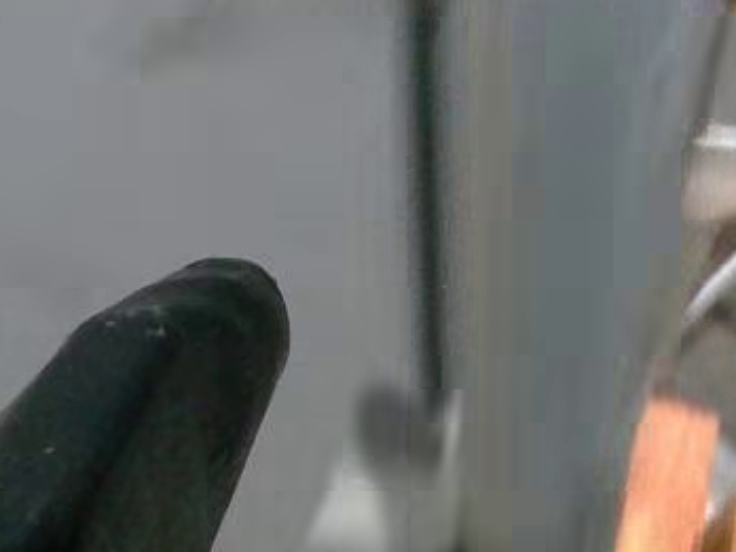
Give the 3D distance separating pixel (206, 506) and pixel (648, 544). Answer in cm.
It's about 73.1 centimetres.
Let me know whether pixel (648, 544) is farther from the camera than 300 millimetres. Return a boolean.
true
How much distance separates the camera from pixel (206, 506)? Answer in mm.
Roughly 84 millimetres.
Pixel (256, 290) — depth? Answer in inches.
3.8 inches from the camera.
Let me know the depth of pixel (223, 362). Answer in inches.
I'd estimate 3.4 inches.
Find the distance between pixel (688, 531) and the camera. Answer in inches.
Close to 29.1 inches.
